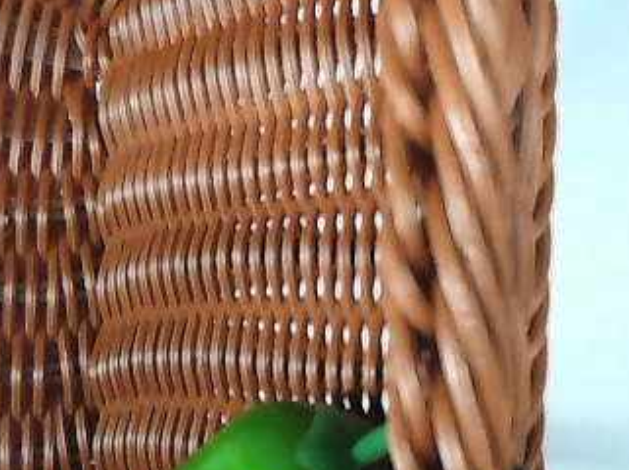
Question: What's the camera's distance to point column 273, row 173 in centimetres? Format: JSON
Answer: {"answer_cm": 21.5}

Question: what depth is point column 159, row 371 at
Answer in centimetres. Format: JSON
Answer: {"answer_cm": 23.7}

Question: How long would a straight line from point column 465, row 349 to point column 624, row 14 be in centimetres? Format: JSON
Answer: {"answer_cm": 30.1}

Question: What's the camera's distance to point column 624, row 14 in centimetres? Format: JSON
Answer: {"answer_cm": 35.8}

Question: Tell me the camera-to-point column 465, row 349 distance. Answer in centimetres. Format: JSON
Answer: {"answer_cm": 9.8}

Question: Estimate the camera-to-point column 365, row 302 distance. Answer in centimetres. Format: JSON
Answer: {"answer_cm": 19.0}

